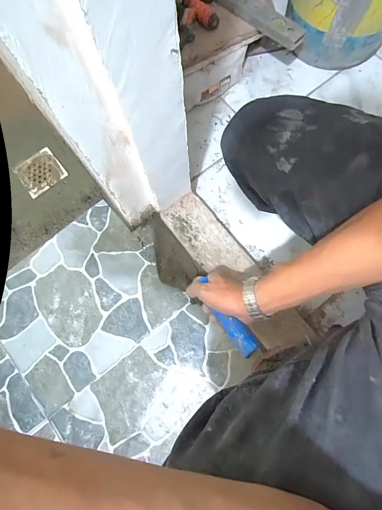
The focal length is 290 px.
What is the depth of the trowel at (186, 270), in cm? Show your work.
Edges: (150, 221), (255, 352)
Real size: about 31.1 cm
Apparent size = sqrt((255 - 150)^2 + (352 - 221)^2) = 168 px
Depth = focal length * real size / apparent size = 290 * 31.1 / 168 = 53.7 cm
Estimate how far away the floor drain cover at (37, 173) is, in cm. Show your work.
Edges: (22, 184), (58, 160)
Real size: about 10.6 cm
Apparent size = sqrt((58 - 22)^2 + (184 - 160)^2) = 43 px
Depth = focal length * real size / apparent size = 290 * 10.6 / 43 = 71.5 cm
